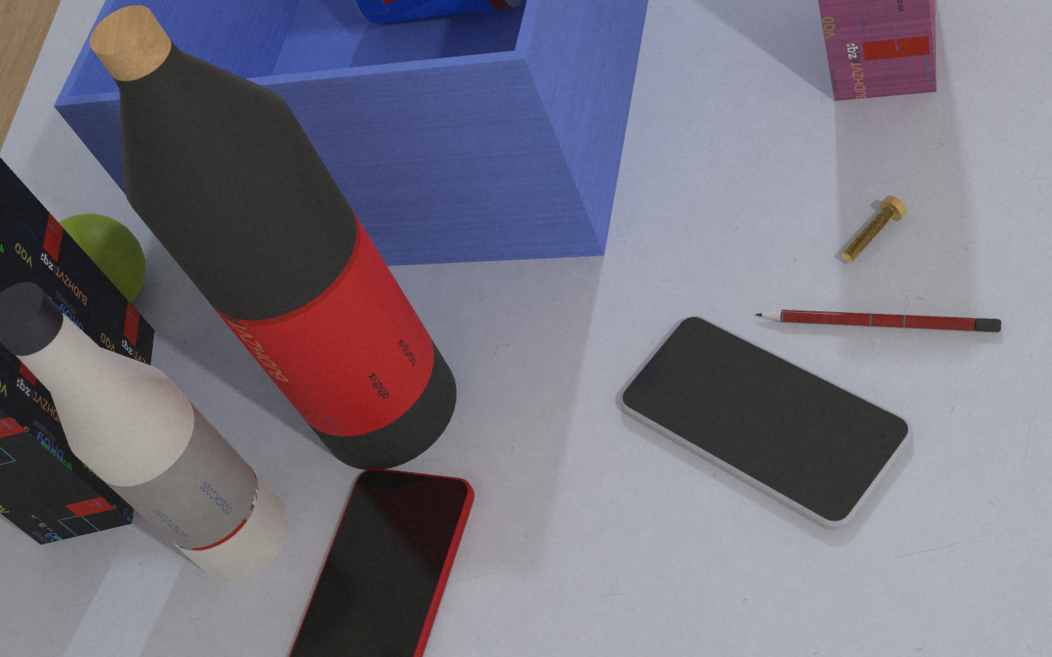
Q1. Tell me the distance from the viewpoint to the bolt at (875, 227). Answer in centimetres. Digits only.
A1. 77.3

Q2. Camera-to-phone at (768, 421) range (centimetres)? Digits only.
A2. 72.3

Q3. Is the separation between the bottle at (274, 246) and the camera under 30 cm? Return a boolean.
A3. False

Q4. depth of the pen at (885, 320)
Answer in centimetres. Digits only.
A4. 74.0

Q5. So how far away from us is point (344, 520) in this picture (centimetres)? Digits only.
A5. 76.8

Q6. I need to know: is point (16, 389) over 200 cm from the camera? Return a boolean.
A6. False

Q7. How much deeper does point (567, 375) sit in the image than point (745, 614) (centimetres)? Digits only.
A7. 11.7

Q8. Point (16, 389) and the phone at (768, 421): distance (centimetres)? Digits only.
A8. 41.0

